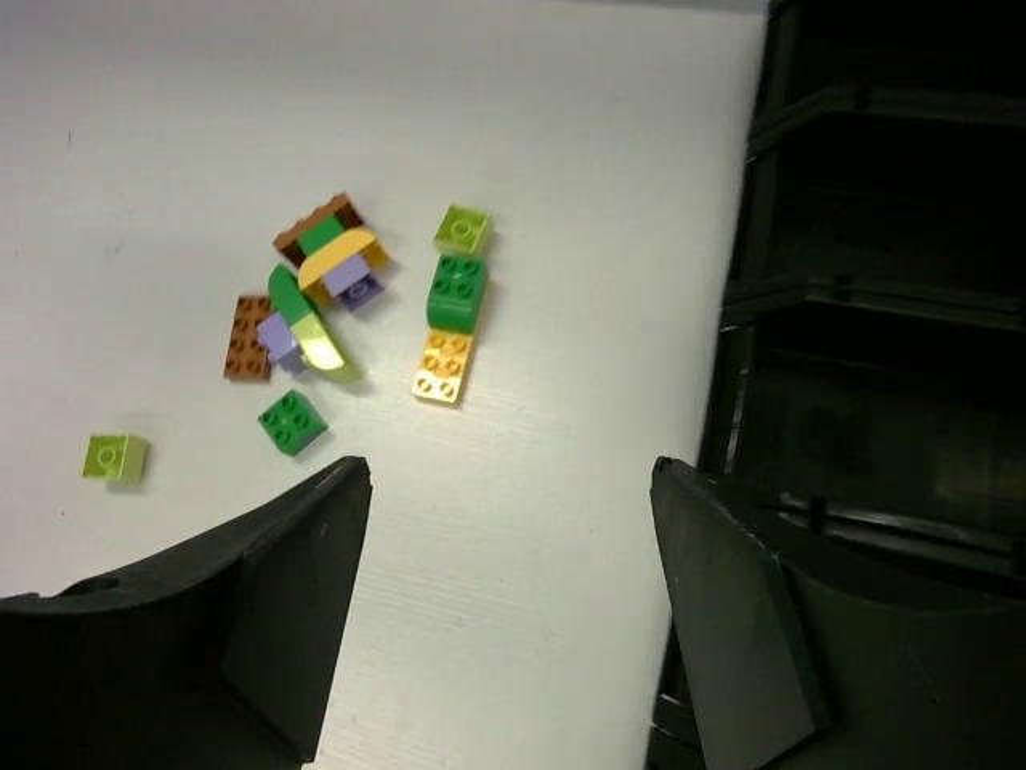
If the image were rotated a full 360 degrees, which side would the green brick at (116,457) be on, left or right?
Left.
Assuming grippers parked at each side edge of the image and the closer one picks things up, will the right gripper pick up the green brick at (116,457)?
No.
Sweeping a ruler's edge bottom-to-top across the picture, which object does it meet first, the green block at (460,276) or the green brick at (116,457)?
The green brick.
